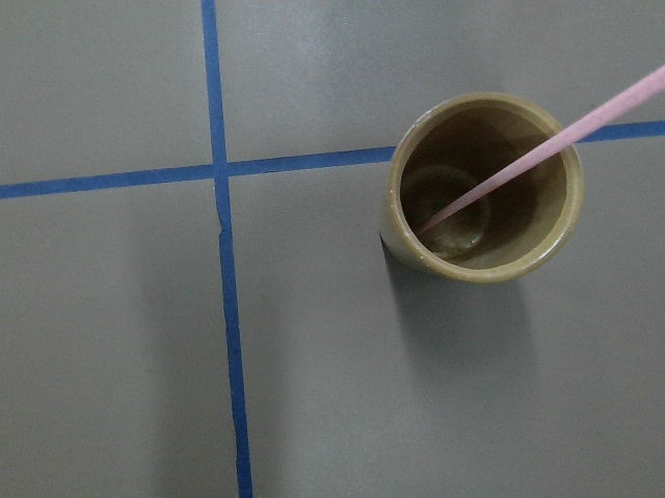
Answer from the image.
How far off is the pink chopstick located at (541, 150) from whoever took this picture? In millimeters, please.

It's about 207 millimeters away.

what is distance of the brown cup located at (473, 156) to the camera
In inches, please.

About 11.4 inches from the camera.

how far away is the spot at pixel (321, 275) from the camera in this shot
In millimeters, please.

338 millimeters from the camera.

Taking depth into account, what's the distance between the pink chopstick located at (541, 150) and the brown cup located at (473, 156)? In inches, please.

Best guess: 3.3 inches.

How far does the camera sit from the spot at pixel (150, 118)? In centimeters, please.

It's about 34.7 centimeters away.

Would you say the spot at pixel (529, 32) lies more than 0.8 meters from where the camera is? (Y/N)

N.

